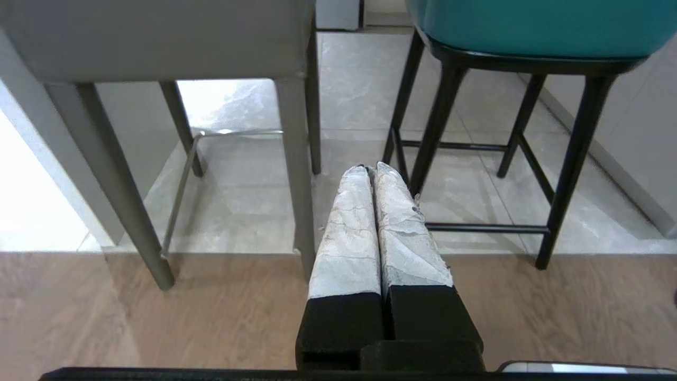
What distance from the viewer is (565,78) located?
1298 millimetres

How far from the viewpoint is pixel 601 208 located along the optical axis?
1.043m

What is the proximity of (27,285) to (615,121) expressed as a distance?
5.622ft

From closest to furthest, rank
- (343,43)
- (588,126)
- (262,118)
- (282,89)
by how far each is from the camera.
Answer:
1. (282,89)
2. (588,126)
3. (262,118)
4. (343,43)

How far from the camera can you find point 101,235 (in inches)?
34.91

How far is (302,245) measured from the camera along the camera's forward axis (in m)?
0.745

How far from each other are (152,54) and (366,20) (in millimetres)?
2035

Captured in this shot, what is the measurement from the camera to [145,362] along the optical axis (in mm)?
710

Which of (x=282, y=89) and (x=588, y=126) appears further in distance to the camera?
(x=588, y=126)

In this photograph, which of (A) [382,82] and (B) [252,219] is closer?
(B) [252,219]

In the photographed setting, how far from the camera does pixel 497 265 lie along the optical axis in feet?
2.931

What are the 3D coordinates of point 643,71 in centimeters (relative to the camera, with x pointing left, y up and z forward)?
(-87.1, 34.7, 96.4)

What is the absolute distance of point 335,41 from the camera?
2027 millimetres

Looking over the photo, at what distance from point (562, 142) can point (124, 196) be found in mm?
1449

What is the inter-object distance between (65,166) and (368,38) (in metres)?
1.785

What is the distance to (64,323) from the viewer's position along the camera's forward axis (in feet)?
2.501

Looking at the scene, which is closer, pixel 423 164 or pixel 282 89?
pixel 282 89

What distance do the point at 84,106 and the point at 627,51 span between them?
0.812 m

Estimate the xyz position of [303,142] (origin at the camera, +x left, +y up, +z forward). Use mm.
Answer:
(58, 85, 565)

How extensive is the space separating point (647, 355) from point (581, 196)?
0.506 meters

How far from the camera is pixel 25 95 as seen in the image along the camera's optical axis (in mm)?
636

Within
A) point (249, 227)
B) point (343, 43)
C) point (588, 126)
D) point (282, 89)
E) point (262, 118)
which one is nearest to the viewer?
point (282, 89)

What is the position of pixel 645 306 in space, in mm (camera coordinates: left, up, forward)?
(-735, -270, 808)
